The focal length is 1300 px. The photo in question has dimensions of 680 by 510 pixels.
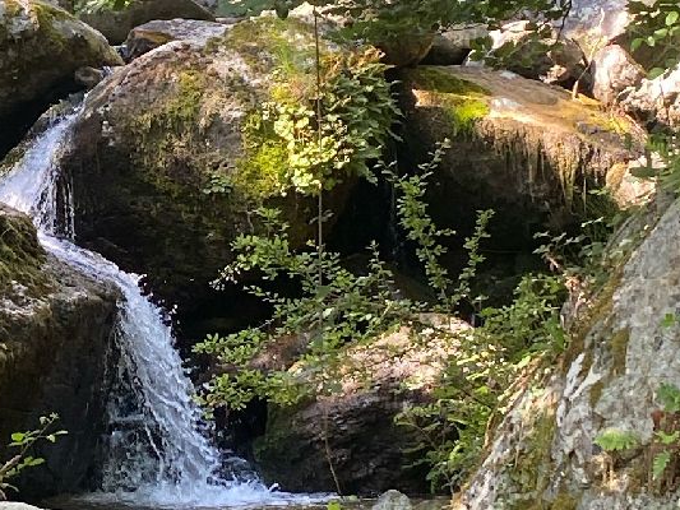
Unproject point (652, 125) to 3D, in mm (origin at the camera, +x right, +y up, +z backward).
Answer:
(2041, 875, -9432)

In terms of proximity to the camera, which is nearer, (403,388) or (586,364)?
(586,364)

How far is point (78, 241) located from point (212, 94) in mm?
1509

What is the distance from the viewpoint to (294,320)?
6374 millimetres

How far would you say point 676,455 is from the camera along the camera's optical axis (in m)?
3.59

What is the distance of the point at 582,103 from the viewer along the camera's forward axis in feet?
35.1

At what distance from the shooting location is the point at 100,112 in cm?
988

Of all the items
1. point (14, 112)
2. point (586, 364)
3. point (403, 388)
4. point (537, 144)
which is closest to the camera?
point (586, 364)

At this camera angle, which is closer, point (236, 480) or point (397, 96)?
point (236, 480)

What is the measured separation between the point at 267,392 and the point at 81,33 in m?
6.05

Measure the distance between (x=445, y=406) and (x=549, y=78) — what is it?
721 centimetres

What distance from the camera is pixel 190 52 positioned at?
1014 centimetres

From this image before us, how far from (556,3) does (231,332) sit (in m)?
6.04

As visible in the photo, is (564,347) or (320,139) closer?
(564,347)

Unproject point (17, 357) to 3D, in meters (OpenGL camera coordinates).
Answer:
(-1.61, -0.52, -6.37)

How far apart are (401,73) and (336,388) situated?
4213mm

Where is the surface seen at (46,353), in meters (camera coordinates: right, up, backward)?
(-1.54, -0.52, -6.71)

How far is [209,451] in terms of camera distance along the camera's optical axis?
28.0 ft

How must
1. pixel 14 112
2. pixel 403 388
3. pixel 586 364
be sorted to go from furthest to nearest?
pixel 14 112 > pixel 403 388 > pixel 586 364

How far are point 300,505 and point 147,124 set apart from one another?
3.45m

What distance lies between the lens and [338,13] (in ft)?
13.8

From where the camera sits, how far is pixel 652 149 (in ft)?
13.4

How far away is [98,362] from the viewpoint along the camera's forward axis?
7687 mm
